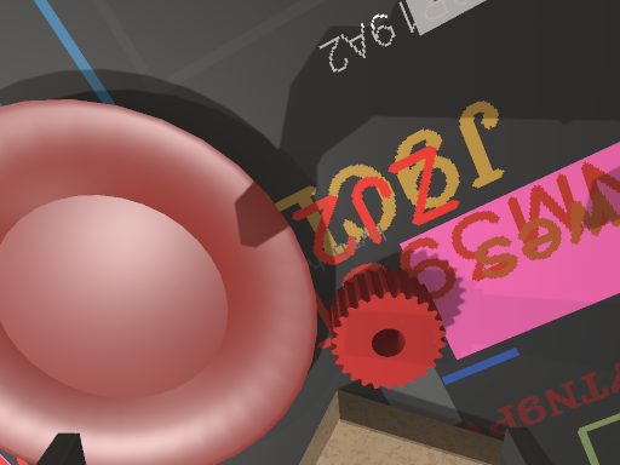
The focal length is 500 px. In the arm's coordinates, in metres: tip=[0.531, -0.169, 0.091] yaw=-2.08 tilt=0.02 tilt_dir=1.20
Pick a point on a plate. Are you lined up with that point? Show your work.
Plate: pixel (141, 291)
Where the gripper would land: (299, 304)
Gap right in the image ≈ -0.066 m
Gap up in the image ≈ 0.000 m
Image right, in the arm's axes = (cos(yaw), sin(yaw)) = (cos(-2.08), sin(-2.08)) = (-0.487, -0.873)
Image up, in the arm's axes = (-sin(yaw), cos(yaw)) = (0.873, -0.487)
Move = gap right × image right + gap up × image up = -0.066 × (-0.487, -0.873) + 0.000 × (0.873, -0.487) = (0.032, 0.058) m
New position = tip + move = (0.531, -0.169) + (0.032, 0.058) = (0.563, -0.111) m
Length of the move = √(0.032² + 0.058²) = 0.066 m
Lined up (within 0.02 m)? 0.066 ≥ 0.02, so no
